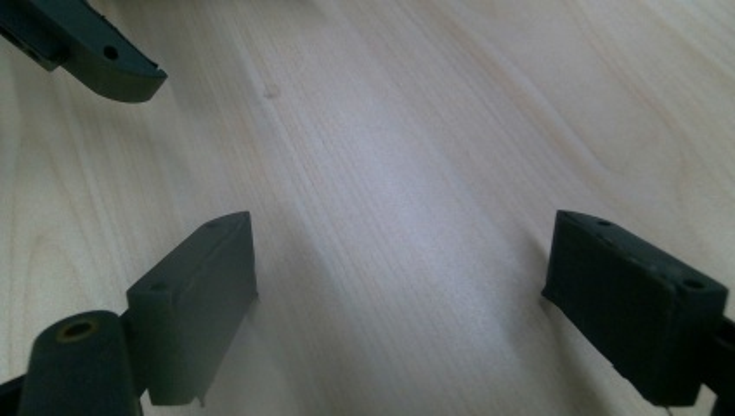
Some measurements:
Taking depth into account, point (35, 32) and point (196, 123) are 2 in apart.
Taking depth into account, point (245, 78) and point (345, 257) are 3 in apart.
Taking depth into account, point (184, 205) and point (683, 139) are 6 in apart.
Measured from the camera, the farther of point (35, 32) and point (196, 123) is point (196, 123).
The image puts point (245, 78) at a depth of 5 in.
